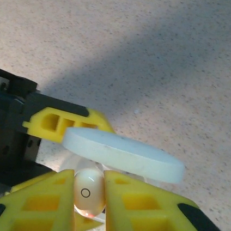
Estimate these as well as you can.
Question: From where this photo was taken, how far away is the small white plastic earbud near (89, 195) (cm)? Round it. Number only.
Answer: 9

